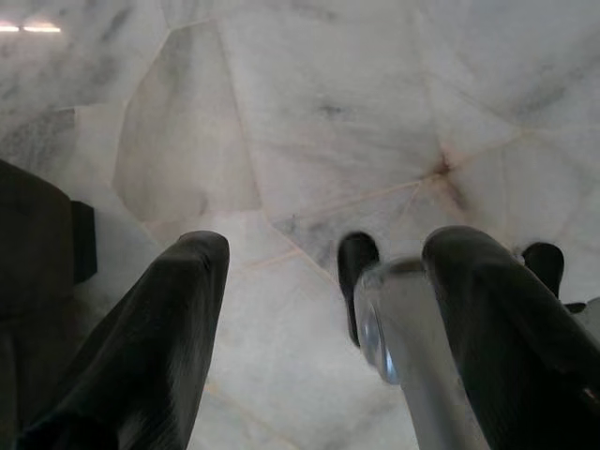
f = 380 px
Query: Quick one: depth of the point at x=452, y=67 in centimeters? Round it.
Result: approximately 62 centimeters
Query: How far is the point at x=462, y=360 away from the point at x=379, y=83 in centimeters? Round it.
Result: approximately 61 centimeters
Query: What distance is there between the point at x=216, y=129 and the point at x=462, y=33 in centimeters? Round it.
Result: approximately 44 centimeters
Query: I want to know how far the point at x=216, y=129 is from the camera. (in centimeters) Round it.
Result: approximately 64 centimeters
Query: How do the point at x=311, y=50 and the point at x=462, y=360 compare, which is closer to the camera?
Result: the point at x=462, y=360
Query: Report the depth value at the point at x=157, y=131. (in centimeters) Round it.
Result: approximately 65 centimeters
